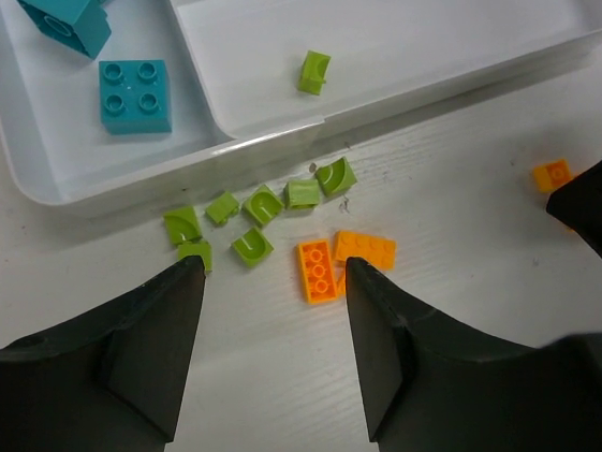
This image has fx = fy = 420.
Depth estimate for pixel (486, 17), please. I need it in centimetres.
approximately 26 centimeters
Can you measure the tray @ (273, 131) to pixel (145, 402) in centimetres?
approximately 13 centimeters
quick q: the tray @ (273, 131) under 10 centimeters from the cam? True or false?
false
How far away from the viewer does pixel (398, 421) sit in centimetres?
approximately 8 centimeters
